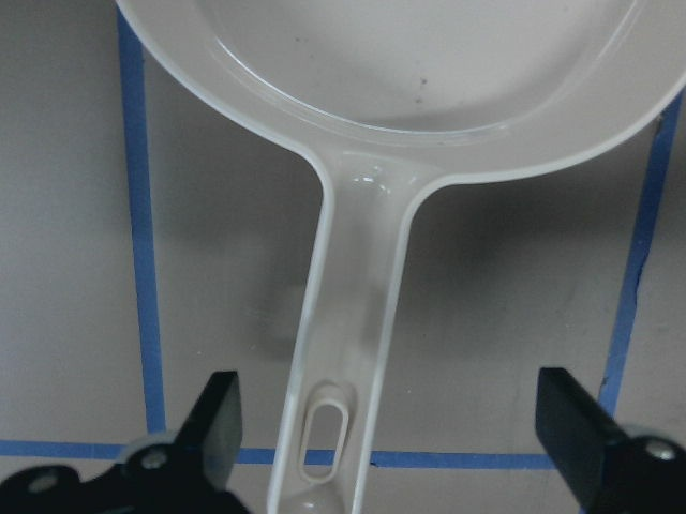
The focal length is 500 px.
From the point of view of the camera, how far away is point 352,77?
0.22m

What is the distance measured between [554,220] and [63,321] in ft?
0.81

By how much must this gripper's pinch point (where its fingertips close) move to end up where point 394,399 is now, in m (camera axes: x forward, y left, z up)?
(0.106, -0.011, -0.038)

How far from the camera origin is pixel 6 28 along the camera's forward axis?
213mm

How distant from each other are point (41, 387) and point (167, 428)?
68 mm

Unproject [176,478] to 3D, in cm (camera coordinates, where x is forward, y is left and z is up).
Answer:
(9.1, 3.2, -4.1)

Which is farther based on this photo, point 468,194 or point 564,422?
point 468,194

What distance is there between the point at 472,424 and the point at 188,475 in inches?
8.18

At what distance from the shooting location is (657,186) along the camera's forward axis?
0.780 feet

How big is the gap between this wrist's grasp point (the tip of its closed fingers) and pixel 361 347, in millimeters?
42

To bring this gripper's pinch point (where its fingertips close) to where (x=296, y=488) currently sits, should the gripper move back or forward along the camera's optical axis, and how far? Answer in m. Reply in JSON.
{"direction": "forward", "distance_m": 0.029}

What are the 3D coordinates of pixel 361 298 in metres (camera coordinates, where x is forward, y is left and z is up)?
(0.196, -0.004, -0.017)

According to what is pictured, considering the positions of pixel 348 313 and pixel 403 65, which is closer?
pixel 348 313

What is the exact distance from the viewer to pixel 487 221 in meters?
0.24

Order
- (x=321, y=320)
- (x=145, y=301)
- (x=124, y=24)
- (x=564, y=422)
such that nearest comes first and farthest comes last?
1. (x=564, y=422)
2. (x=321, y=320)
3. (x=124, y=24)
4. (x=145, y=301)

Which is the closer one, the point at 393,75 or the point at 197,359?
the point at 393,75

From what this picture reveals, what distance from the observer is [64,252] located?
0.24 m

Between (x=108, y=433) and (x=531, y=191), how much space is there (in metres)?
0.25

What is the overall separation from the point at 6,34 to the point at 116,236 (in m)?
0.10

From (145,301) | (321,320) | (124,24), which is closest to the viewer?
(321,320)

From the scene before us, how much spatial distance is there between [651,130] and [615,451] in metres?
0.18

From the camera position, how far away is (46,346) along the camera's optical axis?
0.25 m

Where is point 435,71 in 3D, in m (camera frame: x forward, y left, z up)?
(0.219, -0.037, 0.081)

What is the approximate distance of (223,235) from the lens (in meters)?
0.24

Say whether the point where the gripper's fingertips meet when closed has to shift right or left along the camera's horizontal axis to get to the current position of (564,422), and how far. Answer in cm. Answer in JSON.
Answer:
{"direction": "right", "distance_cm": 4.1}

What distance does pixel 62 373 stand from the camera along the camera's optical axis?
25.6 cm

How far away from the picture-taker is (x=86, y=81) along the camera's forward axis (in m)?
0.22
